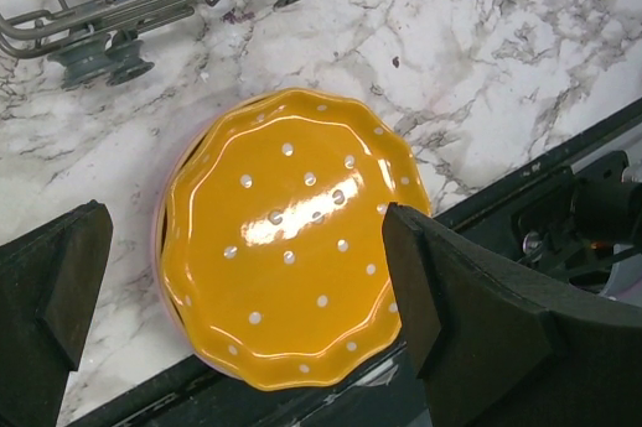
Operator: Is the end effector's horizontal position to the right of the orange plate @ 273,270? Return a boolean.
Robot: False
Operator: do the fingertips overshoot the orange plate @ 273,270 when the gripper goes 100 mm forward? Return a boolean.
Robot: True
